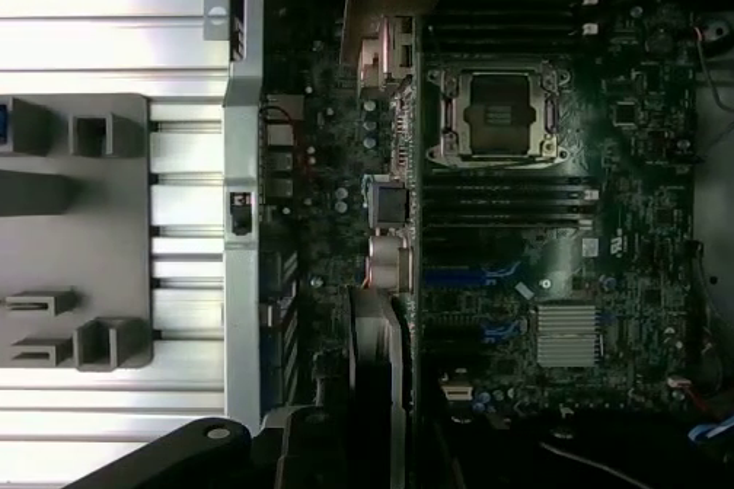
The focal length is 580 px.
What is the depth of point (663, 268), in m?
0.412
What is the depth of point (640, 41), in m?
0.409
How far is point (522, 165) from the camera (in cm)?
41.0
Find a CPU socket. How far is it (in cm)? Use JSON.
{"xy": [500, 105], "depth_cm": 40.8}
